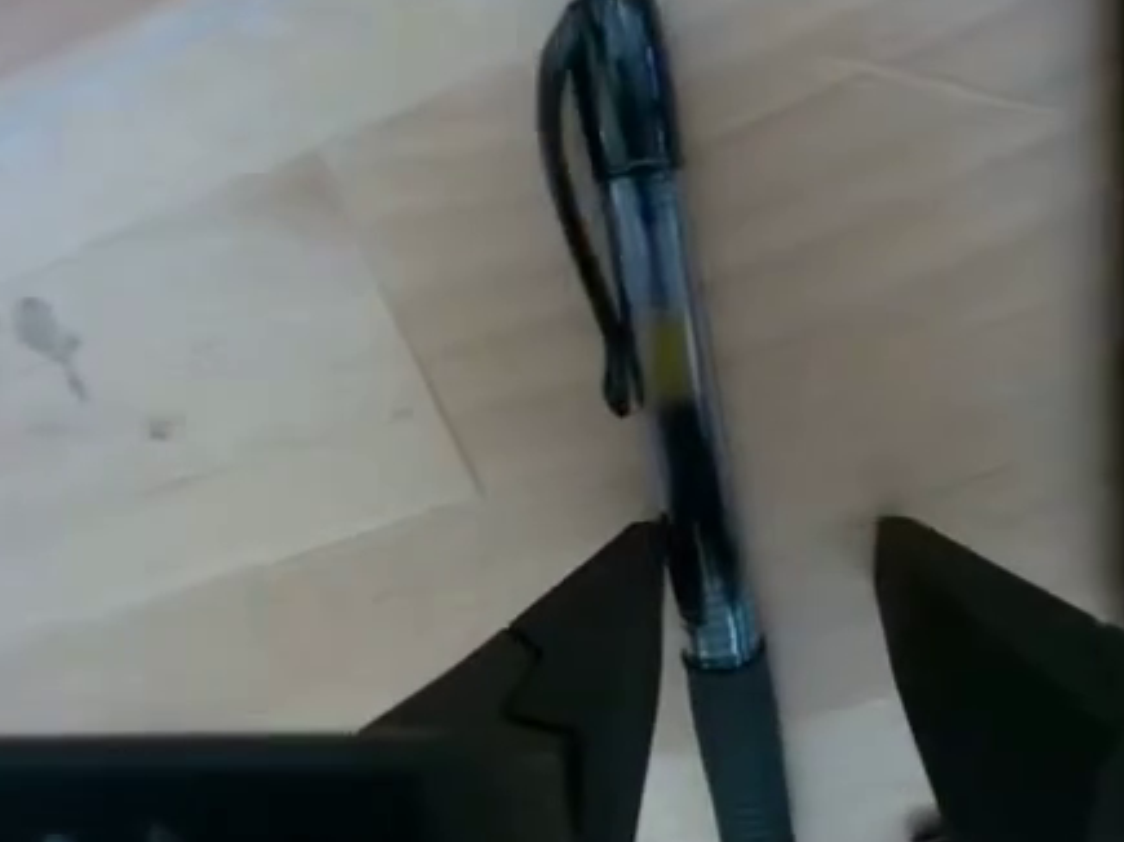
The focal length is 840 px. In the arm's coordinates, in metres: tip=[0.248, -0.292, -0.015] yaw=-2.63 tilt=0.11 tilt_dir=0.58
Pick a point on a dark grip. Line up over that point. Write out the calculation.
Dark grip: at (742, 747)
Spot straight below the gripper: (766, 544)
Error right in the picture ≈ -0.002 m
Error up in the picture ≈ -0.016 m
Picture right, in the arm's axes = (cos(yaw), sin(yaw)) = (cos(-2.63), sin(-2.63)) = (-0.872, -0.490)
Picture up, in the arm's axes = (-sin(yaw), cos(yaw)) = (0.490, -0.872)
Move = error right × picture right + error up × picture up = -0.002 × (-0.872, -0.490) + (-0.016) × (0.490, -0.872) = (-0.006, 0.015) m
New position = tip + move = (0.248, -0.292) + (-0.006, 0.015) = (0.242, -0.277) m
Length of the move = √((-0.006)² + 0.015²) = 0.016 m
Lined up before moving (within 0.02 m)? 0.016 < 0.02, so yes
